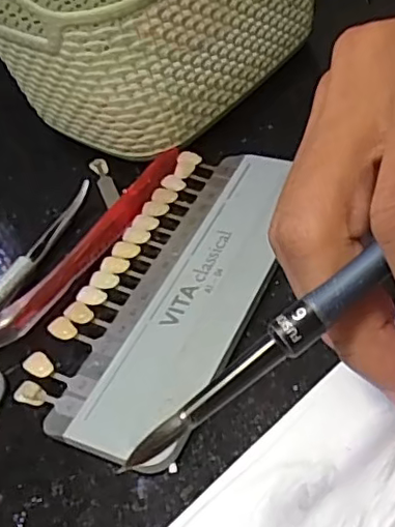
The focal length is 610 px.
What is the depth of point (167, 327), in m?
0.238
